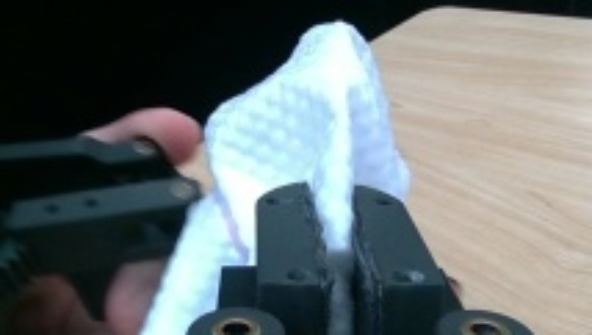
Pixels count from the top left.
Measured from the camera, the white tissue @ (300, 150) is 10 centimetres away.
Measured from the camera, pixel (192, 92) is 119 centimetres away.
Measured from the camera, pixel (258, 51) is 128 centimetres away.
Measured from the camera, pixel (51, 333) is 18 centimetres away.
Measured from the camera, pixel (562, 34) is 54 centimetres away.
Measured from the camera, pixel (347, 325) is 9 centimetres away.
